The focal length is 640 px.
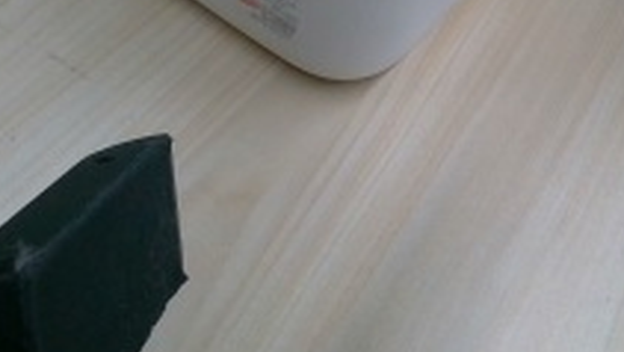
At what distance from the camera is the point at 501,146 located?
253 mm

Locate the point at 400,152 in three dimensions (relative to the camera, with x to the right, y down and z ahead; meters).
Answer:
(0.035, -0.009, 0.248)

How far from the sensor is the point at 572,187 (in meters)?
0.247

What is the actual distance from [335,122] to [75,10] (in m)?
0.114

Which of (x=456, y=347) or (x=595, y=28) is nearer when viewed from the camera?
(x=456, y=347)

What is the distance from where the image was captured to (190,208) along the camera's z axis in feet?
0.758

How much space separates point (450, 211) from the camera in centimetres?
23.8

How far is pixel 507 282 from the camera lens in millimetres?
227

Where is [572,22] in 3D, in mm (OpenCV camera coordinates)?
(123, -72, 286)

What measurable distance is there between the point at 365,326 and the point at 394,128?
0.258 ft

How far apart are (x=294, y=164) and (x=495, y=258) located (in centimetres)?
8.2

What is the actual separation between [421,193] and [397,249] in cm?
2.5

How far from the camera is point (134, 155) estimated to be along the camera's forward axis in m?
0.088

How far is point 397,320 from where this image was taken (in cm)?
21.8

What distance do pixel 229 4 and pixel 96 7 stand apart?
6.2 centimetres

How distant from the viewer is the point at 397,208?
0.237 metres

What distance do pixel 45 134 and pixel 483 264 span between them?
0.534 ft

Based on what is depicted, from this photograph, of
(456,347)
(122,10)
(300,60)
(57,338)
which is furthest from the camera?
(122,10)

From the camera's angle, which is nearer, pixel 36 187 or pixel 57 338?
pixel 57 338

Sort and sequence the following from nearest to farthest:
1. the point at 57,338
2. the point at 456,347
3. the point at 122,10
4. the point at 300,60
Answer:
the point at 57,338 → the point at 456,347 → the point at 300,60 → the point at 122,10

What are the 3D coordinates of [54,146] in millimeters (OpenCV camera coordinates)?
(-90, -11, 238)

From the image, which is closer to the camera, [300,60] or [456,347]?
[456,347]

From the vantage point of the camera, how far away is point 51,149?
238mm
